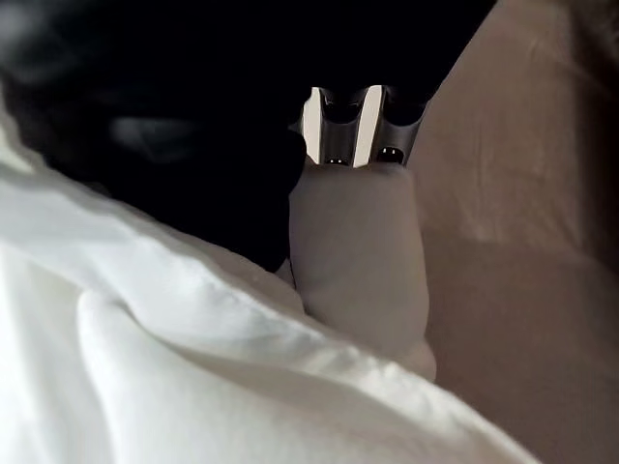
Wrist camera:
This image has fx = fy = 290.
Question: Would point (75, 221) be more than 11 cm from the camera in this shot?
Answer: No

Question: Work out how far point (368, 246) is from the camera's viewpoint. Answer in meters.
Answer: About 0.095 m

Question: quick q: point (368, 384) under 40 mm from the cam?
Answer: No

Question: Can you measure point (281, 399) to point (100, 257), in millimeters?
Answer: About 55 mm

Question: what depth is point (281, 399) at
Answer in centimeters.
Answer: About 7.4 cm

